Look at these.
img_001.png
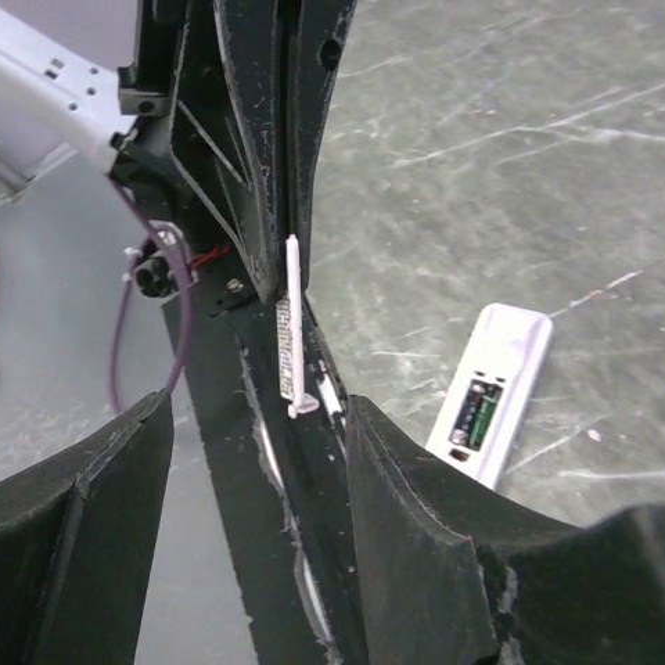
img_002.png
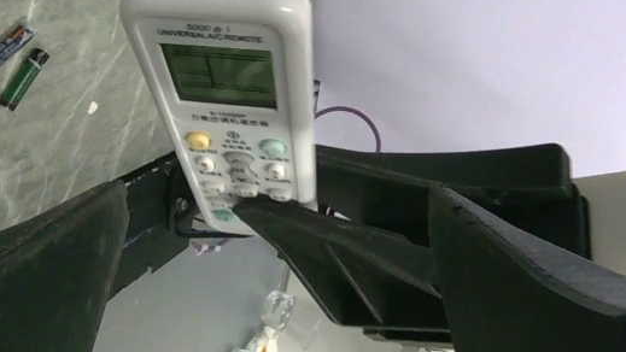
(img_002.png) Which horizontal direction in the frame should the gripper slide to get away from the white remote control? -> Right
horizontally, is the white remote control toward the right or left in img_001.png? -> Right
